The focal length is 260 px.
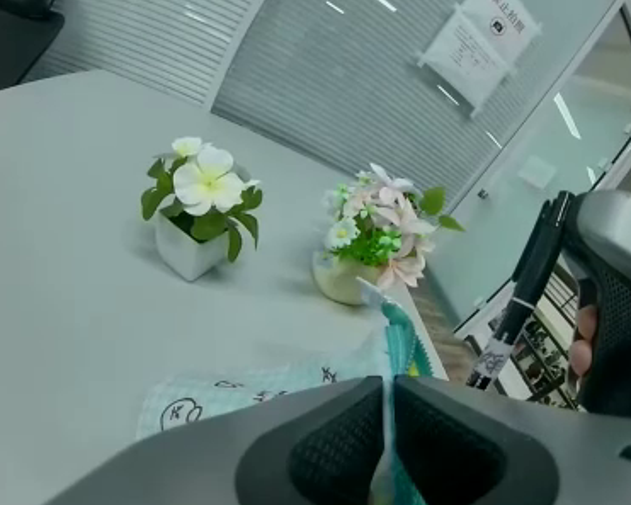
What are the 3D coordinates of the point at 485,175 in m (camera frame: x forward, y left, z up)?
(0.988, -0.773, 0.370)

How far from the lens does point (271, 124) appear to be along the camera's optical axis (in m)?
0.846

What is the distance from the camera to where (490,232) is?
1770 millimetres

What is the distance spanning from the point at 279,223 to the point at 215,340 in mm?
271

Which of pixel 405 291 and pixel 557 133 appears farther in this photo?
pixel 557 133

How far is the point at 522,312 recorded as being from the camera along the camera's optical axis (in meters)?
0.077

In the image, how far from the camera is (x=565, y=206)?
2.71 inches

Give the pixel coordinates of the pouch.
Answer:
(244,391)

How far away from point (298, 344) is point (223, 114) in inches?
31.97

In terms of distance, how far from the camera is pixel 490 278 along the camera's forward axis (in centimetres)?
166.8

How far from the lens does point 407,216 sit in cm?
30.2

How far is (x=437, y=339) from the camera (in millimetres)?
1684

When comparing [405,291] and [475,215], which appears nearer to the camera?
[405,291]

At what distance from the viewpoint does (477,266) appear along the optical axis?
1.820 metres

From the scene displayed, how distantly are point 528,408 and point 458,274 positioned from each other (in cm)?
225.0

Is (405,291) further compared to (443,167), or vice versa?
(443,167)

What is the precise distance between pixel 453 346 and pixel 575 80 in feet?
8.046

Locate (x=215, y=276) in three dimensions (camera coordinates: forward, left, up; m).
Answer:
(0.325, 0.126, -0.029)
